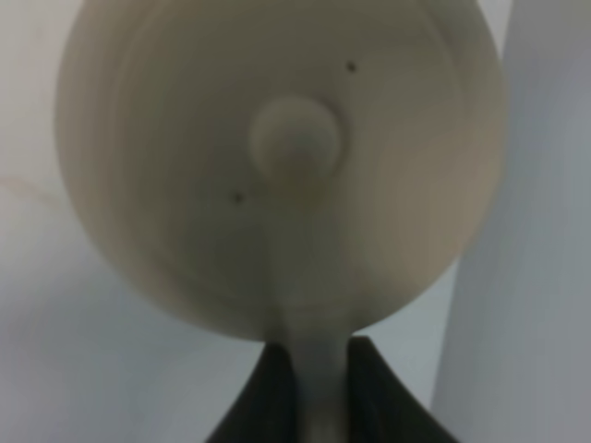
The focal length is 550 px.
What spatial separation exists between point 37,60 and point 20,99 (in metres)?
0.01

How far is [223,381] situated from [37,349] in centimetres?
8.2

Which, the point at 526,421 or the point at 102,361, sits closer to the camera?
the point at 102,361

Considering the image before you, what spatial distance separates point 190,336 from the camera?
0.22m

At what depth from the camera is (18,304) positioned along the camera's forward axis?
17.9 centimetres

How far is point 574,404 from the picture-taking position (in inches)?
14.27

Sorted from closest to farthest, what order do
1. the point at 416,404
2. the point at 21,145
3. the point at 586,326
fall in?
the point at 416,404, the point at 21,145, the point at 586,326

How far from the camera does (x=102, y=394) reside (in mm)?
209

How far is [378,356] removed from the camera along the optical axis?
103mm

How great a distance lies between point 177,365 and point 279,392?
0.14 m

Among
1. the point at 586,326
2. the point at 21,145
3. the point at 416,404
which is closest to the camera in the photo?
the point at 416,404

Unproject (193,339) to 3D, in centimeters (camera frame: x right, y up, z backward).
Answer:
(-4.0, -4.6, -22.5)

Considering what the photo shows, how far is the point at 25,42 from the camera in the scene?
0.15m

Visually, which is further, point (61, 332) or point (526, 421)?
point (526, 421)

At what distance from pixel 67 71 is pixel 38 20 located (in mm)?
15

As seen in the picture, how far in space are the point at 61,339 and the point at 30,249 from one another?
3.6 centimetres

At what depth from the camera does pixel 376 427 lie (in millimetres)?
82

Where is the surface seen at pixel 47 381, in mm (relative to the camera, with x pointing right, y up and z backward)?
(-85, -54, -194)

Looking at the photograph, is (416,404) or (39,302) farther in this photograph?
(39,302)

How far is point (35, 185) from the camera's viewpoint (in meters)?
0.17

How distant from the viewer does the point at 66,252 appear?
18.2 cm

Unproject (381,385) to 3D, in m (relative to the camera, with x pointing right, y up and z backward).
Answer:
(0.015, -0.027, -0.093)
